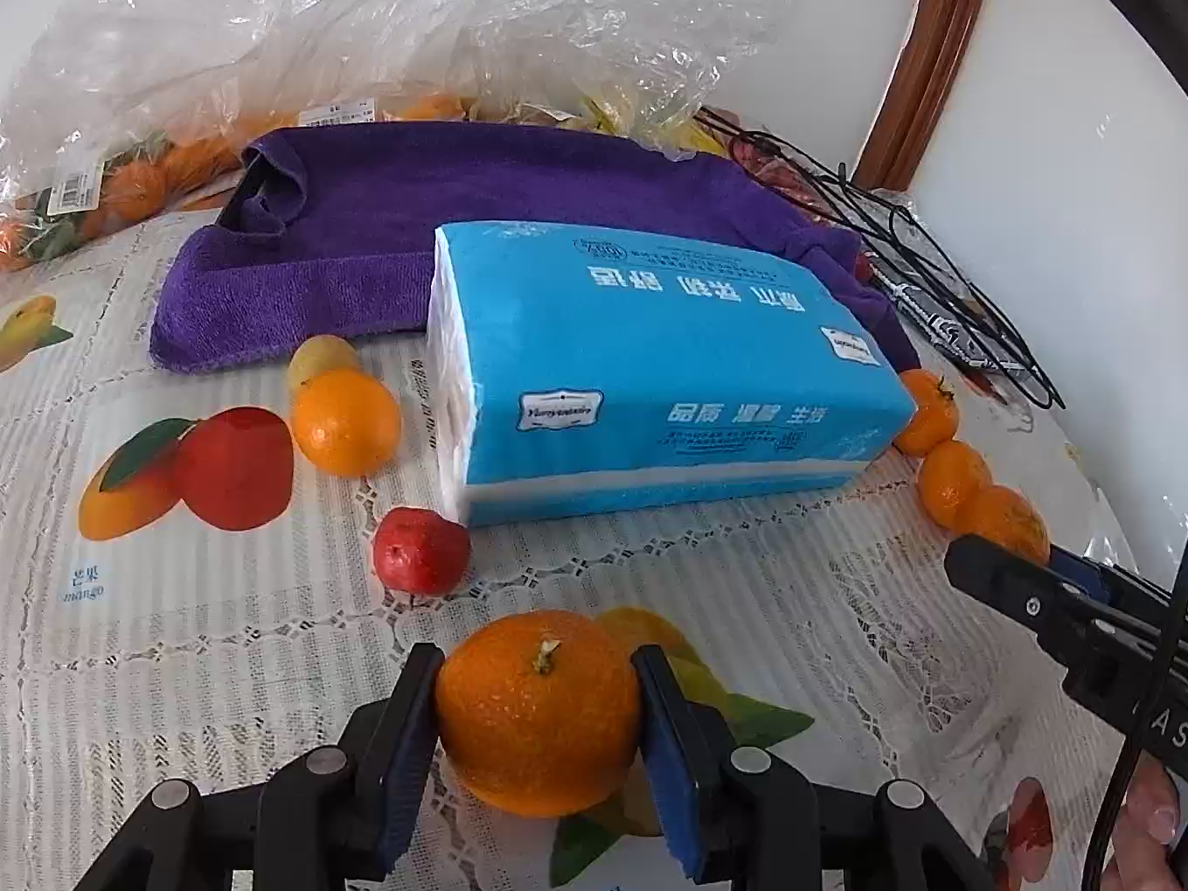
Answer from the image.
<question>Suppose the small red fruit near column 416, row 547 was accidentally set down in the small orange near column 955, row 472's spot. To return it, should it go left or right in this view?</question>
<answer>left</answer>
<question>If a robot cleared objects in order of distance from the camera, farthest first, would the blue tissue pack be cleared before the small orange near column 955, row 472?</question>
<answer>no</answer>
<question>Which of the small orange near column 955, row 472 or the small red fruit near column 416, row 547 would a ball rolled straight from the camera at constant speed hit first, if aimed at each in turn?</question>
<answer>the small red fruit</answer>
<question>Suppose the blue tissue pack and the small orange near column 955, row 472 switched positions. On which side of the blue tissue pack would the small orange near column 955, row 472 then be, right or left?</question>
<answer>left</answer>
<question>Which way should the purple towel near column 324, row 240 slide to get farther from the centre of the photo, right or left?</question>
<answer>left</answer>
<question>If the small red fruit near column 416, row 547 and the blue tissue pack traded places, would the blue tissue pack end up to the left or right of the small red fruit near column 416, row 547?</question>
<answer>left</answer>
